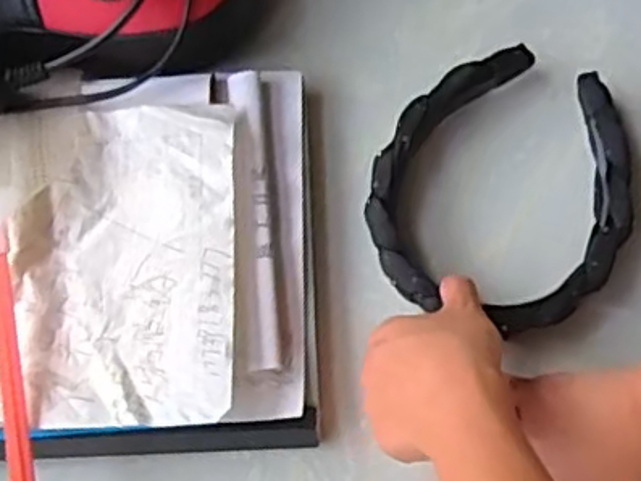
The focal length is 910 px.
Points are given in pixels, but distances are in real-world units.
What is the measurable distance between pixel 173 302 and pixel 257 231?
2.38 inches

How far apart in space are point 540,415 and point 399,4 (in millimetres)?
282

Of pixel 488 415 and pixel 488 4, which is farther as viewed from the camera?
pixel 488 4

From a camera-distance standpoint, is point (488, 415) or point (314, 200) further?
point (314, 200)

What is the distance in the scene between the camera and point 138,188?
20.18 inches

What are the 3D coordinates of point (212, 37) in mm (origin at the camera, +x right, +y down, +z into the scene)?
(-67, -125, 573)

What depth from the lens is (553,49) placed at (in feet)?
1.83

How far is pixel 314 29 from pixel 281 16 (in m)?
0.02

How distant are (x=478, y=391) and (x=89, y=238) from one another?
9.79 inches

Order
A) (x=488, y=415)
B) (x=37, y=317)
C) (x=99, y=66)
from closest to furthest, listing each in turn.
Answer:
(x=488, y=415)
(x=37, y=317)
(x=99, y=66)

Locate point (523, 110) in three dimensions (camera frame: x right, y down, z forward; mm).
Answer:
(124, -78, 554)

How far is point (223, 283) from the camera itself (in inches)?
19.13

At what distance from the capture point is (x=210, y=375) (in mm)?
467

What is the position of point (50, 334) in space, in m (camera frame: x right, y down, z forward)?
(-0.146, 0.052, 0.493)

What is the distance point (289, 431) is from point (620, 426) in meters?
0.17

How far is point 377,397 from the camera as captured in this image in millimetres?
439

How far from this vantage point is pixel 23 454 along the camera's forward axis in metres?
0.47

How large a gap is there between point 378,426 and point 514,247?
14.5cm

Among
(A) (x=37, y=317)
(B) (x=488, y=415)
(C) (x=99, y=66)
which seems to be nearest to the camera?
(B) (x=488, y=415)

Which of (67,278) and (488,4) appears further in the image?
(488,4)

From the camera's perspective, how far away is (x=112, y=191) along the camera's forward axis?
0.52m

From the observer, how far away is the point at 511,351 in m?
0.49

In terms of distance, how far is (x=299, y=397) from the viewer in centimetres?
48.2
